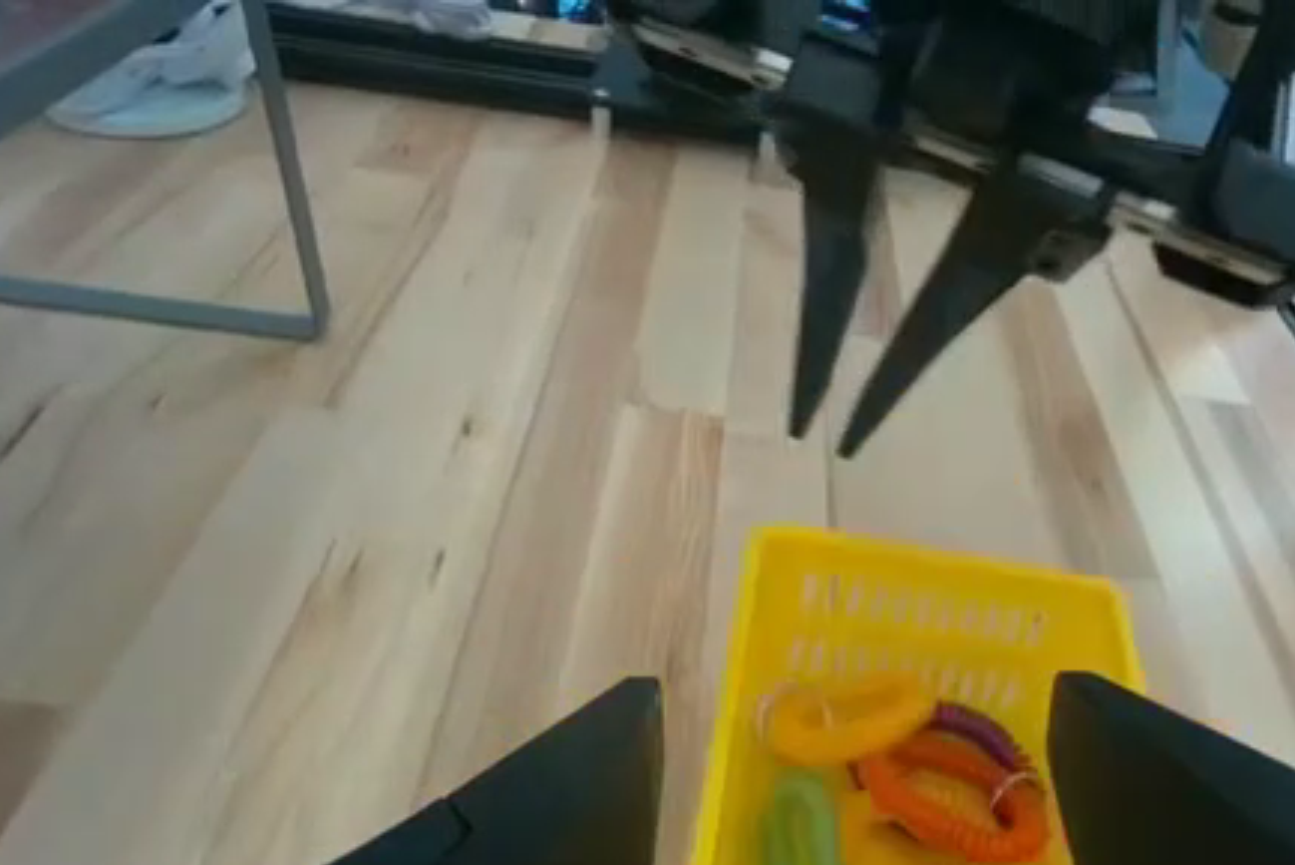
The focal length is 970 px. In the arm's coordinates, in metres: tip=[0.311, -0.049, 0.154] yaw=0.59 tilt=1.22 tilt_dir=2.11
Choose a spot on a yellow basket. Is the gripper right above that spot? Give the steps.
Yellow basket: at (856, 603)
Where the gripper would land: below the image
Error right in the image ≈ 0.029 m
Error up in the image ≈ 0.143 m
Image right, in the arm's axes = (cos(yaw), sin(yaw)) = (cos(0.59), sin(0.59)) = (0.831, 0.556)
Image up, in the arm's axes = (-sin(yaw), cos(yaw)) = (-0.556, 0.831)
Move = error right × image right + error up × image up = 0.029 × (0.831, 0.556) + 0.143 × (-0.556, 0.831) = (-0.055, 0.135) m
New position = tip + move = (0.311, -0.049) + (-0.055, 0.135) = (0.256, 0.086) m
Distance to move = √((-0.055)² + 0.135²) = 0.146 m
Lined up (within 0.02 m)? 0.146 ≥ 0.02, so no
